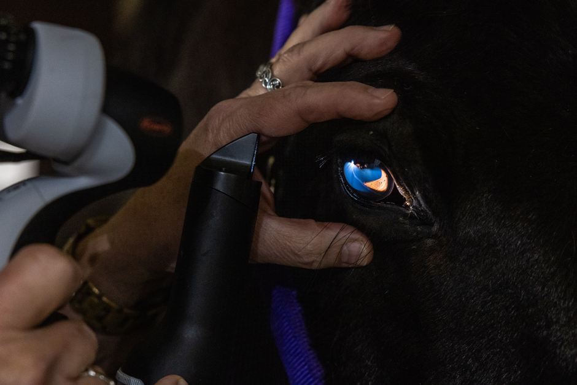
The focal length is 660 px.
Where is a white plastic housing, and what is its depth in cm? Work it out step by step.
Location: (59, 94)
Edges: (44, 155), (76, 29)
Apparent size = sqrt((76 - 44)^2 + (155 - 29)^2) = 130 px
Physical size: about 5.1 cm
Distance = focal length * physical size / apparent size = 660 * 5.1 / 130 = 25.9 cm
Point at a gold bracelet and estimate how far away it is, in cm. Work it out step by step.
Location: (102, 305)
Edges: (70, 237), (129, 331)
Apparent size = sqrt((129 - 70)^2 + (331 - 237)^2) = 111 px
Physical size: about 6.0 cm
Distance = focal length * physical size / apparent size = 660 * 6.0 / 111 = 35.7 cm
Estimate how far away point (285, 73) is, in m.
0.353
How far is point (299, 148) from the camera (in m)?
0.331
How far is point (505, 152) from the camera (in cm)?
27.4
